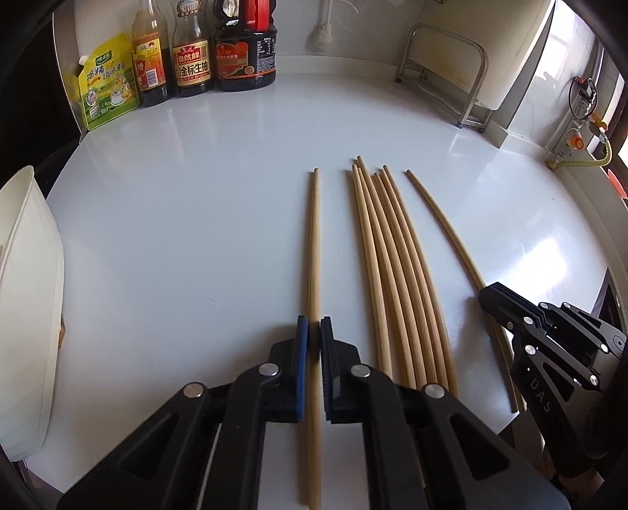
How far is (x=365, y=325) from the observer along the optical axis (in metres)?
0.134

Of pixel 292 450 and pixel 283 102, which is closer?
pixel 292 450

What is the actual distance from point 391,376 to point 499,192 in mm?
273

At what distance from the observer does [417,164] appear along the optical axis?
224 mm

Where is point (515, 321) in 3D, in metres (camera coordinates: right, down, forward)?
(0.128, 0.036, 0.108)

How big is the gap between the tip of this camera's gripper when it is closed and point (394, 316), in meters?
0.049

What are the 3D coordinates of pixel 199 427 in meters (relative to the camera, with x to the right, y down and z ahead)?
(-0.034, 0.049, 0.053)

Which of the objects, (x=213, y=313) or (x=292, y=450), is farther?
(x=213, y=313)

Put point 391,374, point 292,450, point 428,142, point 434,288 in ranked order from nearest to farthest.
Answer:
point 292,450 → point 391,374 → point 434,288 → point 428,142

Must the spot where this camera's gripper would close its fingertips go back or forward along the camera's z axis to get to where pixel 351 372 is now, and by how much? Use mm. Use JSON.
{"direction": "back", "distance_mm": 54}

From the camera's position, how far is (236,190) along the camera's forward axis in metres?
0.179

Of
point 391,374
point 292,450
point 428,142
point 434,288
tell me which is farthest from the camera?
point 428,142

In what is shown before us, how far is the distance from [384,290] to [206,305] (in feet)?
0.354

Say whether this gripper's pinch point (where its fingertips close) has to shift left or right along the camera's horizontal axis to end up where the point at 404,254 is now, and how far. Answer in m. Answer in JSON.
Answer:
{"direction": "right", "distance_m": 0.062}

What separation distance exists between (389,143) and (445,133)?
13.7 centimetres

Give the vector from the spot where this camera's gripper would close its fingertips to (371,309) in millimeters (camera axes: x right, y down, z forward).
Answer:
(35, -7, 9)

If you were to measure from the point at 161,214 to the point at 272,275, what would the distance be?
0.354ft

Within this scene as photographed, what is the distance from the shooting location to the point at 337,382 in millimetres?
74

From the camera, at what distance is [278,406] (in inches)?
2.58

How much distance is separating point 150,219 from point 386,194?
0.193m

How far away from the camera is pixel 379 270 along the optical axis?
0.501 ft

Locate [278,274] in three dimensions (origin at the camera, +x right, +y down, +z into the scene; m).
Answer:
(-0.021, 0.007, 0.146)

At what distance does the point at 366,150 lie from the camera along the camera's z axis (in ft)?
0.737

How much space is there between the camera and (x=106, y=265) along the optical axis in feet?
0.439

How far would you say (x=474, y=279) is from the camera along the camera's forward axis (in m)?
0.156

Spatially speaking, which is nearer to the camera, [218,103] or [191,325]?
[191,325]

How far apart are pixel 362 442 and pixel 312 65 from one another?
547 millimetres
